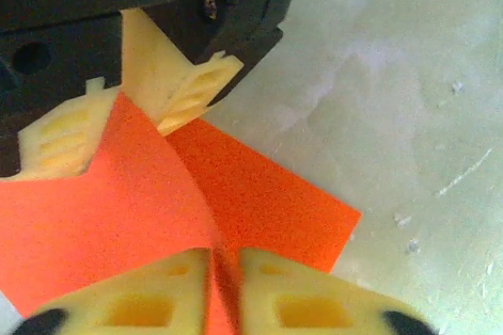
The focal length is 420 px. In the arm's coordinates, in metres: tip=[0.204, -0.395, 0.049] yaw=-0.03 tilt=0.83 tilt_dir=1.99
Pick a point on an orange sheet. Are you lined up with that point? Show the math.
Orange sheet: at (122, 209)
Going straight down, the gripper lands at: (271, 234)
Offset right in the image ≈ -0.050 m
Offset up in the image ≈ 0.006 m
Image right, in the arm's axes = (cos(yaw), sin(yaw)) = (cos(-0.03), sin(-0.03)) = (1.000, -0.030)
Image up, in the arm's axes = (-sin(yaw), cos(yaw)) = (0.030, 1.000)
Move = offset right · image right + offset up · image up = -0.050 · (1.000, -0.030) + 0.006 · (0.030, 1.000) = (-0.050, 0.007) m
Target = tip + move = (0.204, -0.395) + (-0.050, 0.007) = (0.154, -0.388) m
Distance to move = √((-0.050)² + 0.007²) = 0.050 m
Lined up (within 0.02 m)? 0.050 ≥ 0.02, so no
